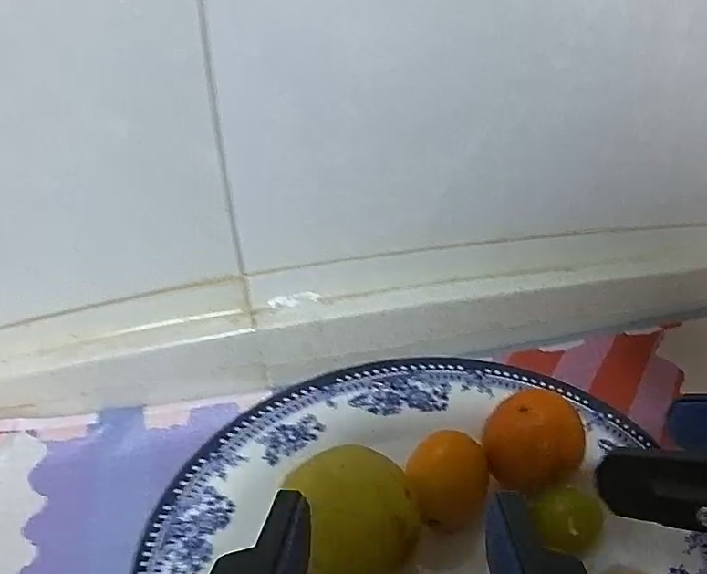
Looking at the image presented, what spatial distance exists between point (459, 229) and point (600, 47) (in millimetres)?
106

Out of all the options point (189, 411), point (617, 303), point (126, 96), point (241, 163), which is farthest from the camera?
point (617, 303)

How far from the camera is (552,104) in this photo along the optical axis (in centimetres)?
22.5

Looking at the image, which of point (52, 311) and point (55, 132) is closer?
point (55, 132)

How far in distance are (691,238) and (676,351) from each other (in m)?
0.066

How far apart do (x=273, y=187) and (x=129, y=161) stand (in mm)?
60

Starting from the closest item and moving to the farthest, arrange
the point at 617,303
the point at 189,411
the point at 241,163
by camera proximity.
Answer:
the point at 241,163, the point at 189,411, the point at 617,303

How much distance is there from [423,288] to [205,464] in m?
0.125

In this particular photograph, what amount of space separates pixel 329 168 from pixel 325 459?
0.381 feet

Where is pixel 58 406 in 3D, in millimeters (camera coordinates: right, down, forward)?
(-145, 53, 242)

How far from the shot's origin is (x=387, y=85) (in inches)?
8.30

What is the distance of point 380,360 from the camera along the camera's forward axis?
0.855 ft

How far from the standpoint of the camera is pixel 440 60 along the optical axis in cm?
20.8

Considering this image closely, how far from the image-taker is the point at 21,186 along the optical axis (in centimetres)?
20.2

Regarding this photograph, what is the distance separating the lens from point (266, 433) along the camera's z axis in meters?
0.231

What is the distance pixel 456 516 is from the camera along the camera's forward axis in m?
0.186

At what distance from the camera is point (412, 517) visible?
16.5 cm

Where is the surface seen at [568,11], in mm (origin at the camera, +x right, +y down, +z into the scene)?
(86, -118, 202)

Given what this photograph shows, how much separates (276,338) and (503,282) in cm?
10.9

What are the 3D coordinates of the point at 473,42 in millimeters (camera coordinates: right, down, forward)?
(45, -99, 205)

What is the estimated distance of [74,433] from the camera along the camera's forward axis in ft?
0.785

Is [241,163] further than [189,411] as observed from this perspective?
No

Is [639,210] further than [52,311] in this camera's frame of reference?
Yes
